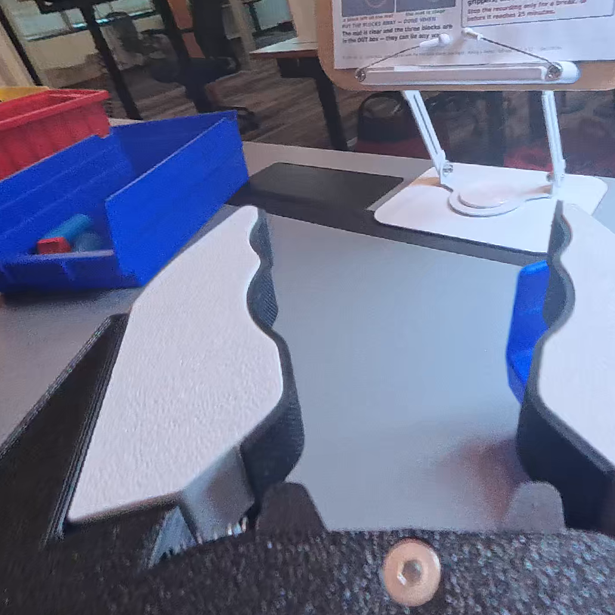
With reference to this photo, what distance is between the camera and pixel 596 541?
51mm

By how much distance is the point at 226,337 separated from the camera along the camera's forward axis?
9.0cm

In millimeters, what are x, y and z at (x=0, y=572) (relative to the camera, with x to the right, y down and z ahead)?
(-32, 28, 67)

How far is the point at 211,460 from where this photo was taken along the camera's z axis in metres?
0.072

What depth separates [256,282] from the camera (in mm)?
102

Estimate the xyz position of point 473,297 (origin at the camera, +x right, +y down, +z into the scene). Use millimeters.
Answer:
(140, -11, 382)

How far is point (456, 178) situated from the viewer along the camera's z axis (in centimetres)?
55.2

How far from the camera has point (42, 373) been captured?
478 millimetres

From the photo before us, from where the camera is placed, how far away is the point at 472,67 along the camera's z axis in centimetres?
36.6

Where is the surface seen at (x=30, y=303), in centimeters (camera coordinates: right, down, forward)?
(-28.0, -1.5, 59.1)

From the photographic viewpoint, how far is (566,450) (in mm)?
65

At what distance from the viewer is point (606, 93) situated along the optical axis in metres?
2.510
